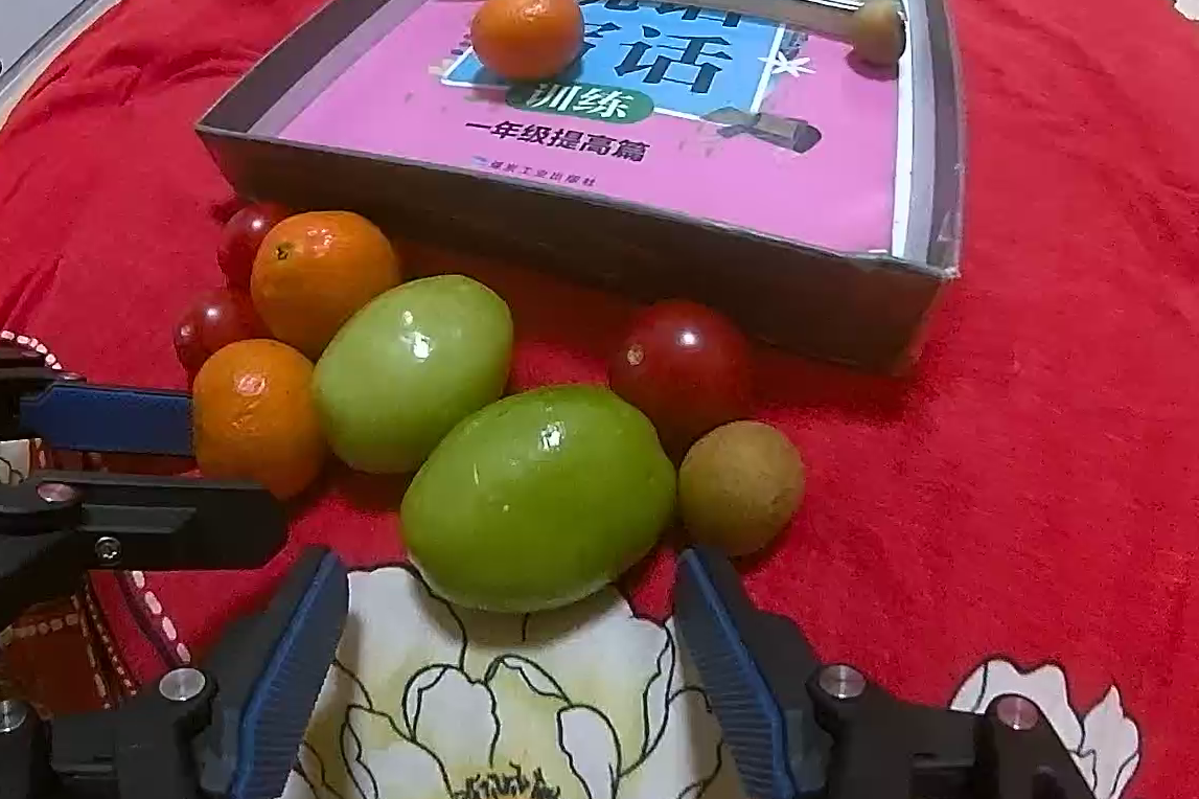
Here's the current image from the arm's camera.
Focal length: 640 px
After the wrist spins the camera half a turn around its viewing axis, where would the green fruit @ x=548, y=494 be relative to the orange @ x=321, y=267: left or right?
left
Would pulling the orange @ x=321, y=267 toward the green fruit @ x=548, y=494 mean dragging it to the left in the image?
no
